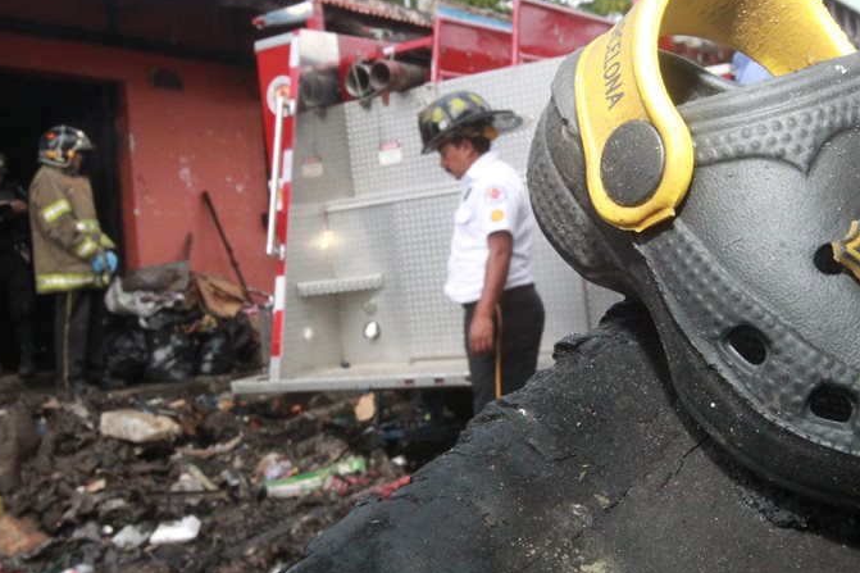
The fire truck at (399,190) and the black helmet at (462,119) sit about 3 ft from each other.
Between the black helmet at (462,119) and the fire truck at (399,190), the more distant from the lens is the fire truck.
